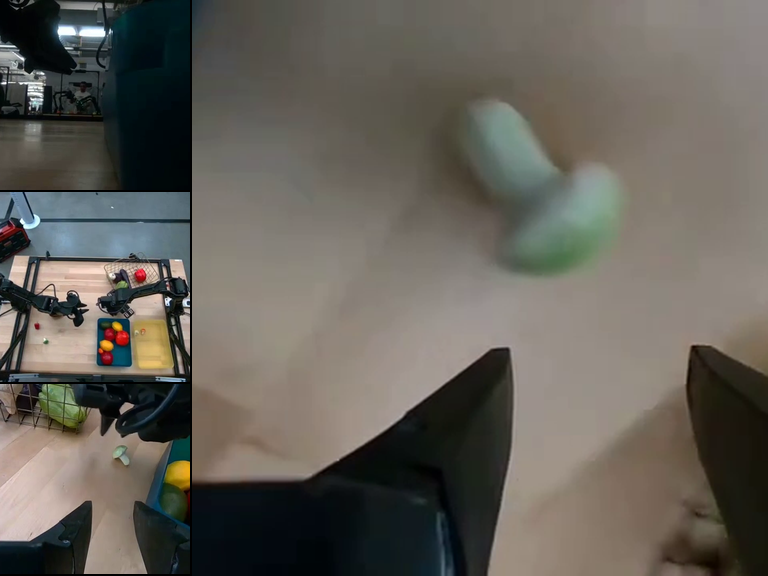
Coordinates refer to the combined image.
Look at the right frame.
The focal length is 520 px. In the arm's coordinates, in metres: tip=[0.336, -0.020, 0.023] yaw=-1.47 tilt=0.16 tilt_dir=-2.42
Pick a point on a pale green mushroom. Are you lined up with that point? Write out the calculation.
Pale green mushroom: pixel (543, 202)
Going straight down, the gripper lands at: (573, 306)
Gap right in the image ~ -0.009 m
Gap up in the image ~ 0.031 m
Image right, in the arm's axes = (cos(yaw), sin(yaw)) = (cos(-1.47), sin(-1.47)) = (0.101, -0.995)
Image up, in the arm's axes = (-sin(yaw), cos(yaw)) = (0.995, 0.101)
Move = gap right * image right + gap up * image up = -0.009 * (0.101, -0.995) + 0.031 * (0.995, 0.101) = (0.030, 0.012) m
New position = tip + move = (0.336, -0.020) + (0.030, 0.012) = (0.366, -0.008) m
Distance to move = sqrt(0.030**2 + 0.012**2) = 0.032 m
Lined up (within 0.02 m)? 0.032 >= 0.02, so no
